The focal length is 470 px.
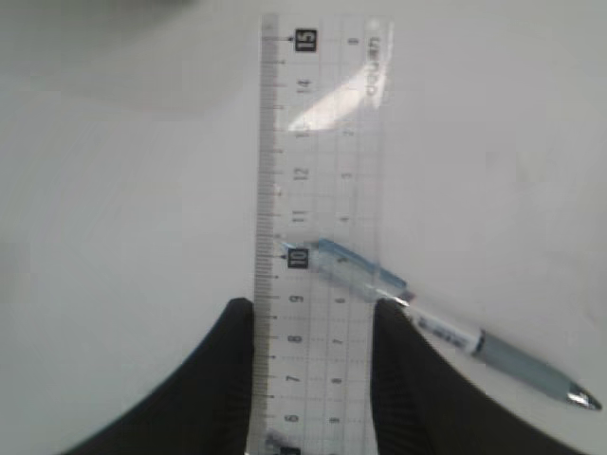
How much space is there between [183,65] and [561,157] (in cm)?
17.6

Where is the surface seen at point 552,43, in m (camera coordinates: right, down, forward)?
(0.112, -0.076, 0.212)

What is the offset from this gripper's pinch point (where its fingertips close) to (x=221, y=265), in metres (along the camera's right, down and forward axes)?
(-0.040, -0.007, 0.090)

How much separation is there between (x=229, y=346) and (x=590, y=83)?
202mm

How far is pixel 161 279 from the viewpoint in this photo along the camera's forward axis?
21.2 centimetres

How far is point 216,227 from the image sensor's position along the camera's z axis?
0.21m

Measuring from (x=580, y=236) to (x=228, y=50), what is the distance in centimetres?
17.8

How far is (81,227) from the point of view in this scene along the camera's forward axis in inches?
8.53

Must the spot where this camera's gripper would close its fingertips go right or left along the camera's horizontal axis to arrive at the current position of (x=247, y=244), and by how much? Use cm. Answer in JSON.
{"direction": "left", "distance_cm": 2.8}

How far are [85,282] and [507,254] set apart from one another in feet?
0.62

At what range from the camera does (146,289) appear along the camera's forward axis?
212 millimetres

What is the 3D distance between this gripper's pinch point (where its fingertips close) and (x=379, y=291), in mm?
84

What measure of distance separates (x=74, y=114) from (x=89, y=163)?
0.98 inches

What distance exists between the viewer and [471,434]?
0.07m

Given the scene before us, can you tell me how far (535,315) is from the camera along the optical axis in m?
0.20

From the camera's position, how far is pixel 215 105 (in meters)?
0.22

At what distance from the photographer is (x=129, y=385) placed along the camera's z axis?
0.21 metres

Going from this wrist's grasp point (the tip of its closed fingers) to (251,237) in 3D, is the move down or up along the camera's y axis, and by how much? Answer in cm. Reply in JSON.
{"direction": "up", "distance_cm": 2.0}

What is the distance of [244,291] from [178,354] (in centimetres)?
4.0

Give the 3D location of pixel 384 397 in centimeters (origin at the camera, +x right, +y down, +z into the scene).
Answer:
(1.5, 3.5, 8.9)

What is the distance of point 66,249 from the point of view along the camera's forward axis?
21.6 cm

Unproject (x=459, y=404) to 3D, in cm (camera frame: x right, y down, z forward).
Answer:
(2.5, 3.0, 7.4)
